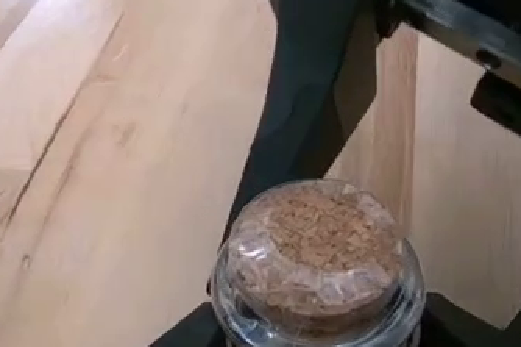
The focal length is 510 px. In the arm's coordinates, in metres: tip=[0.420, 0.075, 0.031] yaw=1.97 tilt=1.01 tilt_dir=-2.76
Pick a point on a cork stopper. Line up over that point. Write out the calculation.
Cork stopper: pixel (315, 249)
Spot straight below the gripper: (323, 319)
Gap right in the image ≈ -0.004 m
Gap up in the image ≈ -0.003 m
Image right, in the arm's axes = (cos(yaw), sin(yaw)) = (cos(1.97), sin(1.97)) = (-0.389, 0.921)
Image up, in the arm's axes = (-sin(yaw), cos(yaw)) = (-0.921, -0.389)
Move = gap right × image right + gap up × image up = -0.004 × (-0.389, 0.921) + (-0.003) × (-0.921, -0.389) = (0.004, -0.003) m
Goal = tip + move = (0.420, 0.075) + (0.004, -0.003) = (0.424, 0.072) m
Distance to move = √(0.004² + (-0.003)²) = 0.005 m
Lined up before moving (within 0.02 m)? 0.005 < 0.02, so yes
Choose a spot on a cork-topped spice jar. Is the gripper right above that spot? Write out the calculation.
Cork-topped spice jar: pixel (318, 288)
Spot straight below the gripper: (323, 319)
Gap right in the image ≈ -0.004 m
Gap up in the image ≈ -0.010 m (measured parallel to the ground, though from here the point appears above the landing spot)
Image right, in the arm's axes = (cos(yaw), sin(yaw)) = (cos(1.97), sin(1.97)) = (-0.389, 0.921)
Image up, in the arm's axes = (-sin(yaw), cos(yaw)) = (-0.921, -0.389)
Move = gap right × image right + gap up × image up = -0.004 × (-0.389, 0.921) + (-0.010) × (-0.921, -0.389) = (0.011, 0.000) m
Goal = tip + move = (0.420, 0.075) + (0.011, 0.000) = (0.431, 0.075) m
Distance to move = √(0.011² + 0.000²) = 0.011 m
Lined up (within 0.02 m)? 0.011 < 0.02, so yes
